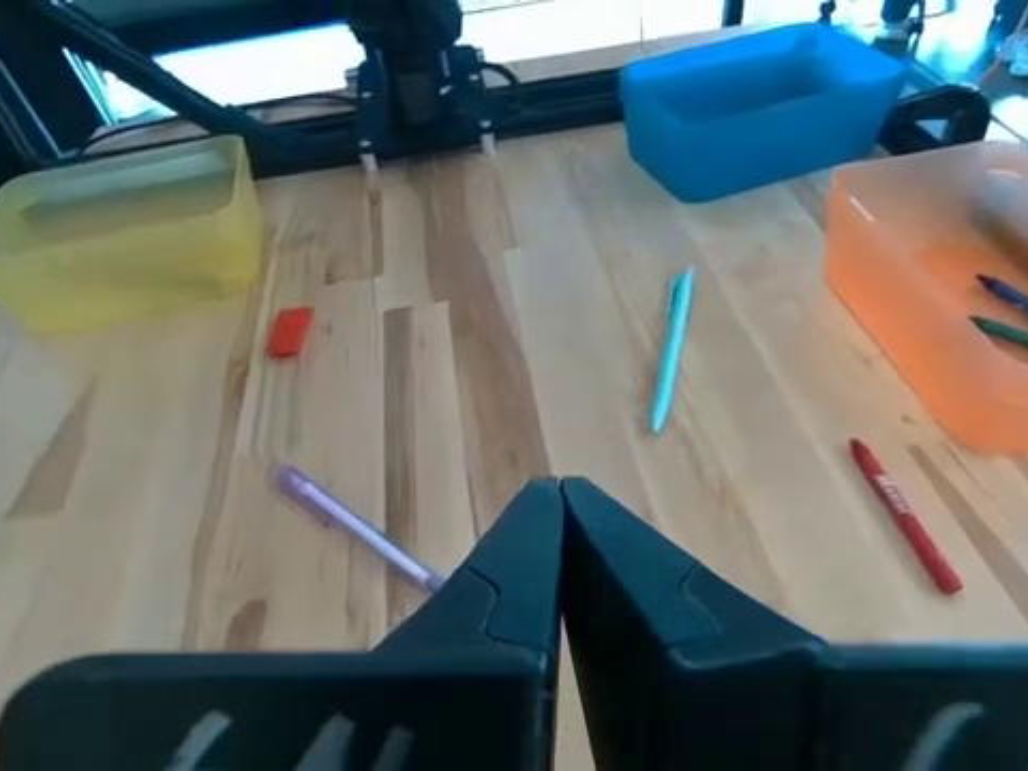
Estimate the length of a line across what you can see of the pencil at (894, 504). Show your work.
True size ~ 8.4 cm
Opposite edges: (850, 440), (954, 592)
Apparent size = sqrt((954 - 850)**2 + (592 - 440)**2) = 184 px
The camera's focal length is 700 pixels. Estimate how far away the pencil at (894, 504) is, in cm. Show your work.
Distance from the camera = focal length * true size / apparent size = 700 * 8.4 / 184 = 32.0 cm
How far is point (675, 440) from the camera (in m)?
0.370
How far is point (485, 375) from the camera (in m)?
0.420
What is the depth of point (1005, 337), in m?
0.392
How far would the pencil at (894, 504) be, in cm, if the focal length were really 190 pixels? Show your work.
Distance from the camera = focal length * true size / apparent size = 190 * 8.4 / 184 = 8.7 cm
